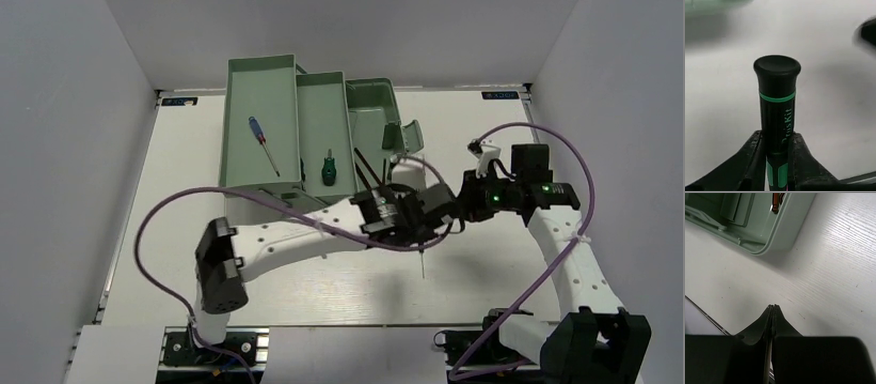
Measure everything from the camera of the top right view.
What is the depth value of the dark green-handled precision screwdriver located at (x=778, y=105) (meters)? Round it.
0.12m or so.
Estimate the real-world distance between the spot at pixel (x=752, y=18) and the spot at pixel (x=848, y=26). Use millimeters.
125mm
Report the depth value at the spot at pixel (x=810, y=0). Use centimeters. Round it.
I'd say 34cm.
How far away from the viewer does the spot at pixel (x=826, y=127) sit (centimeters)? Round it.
The camera is 37cm from the spot at pixel (x=826, y=127).
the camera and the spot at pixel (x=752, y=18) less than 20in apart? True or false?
true
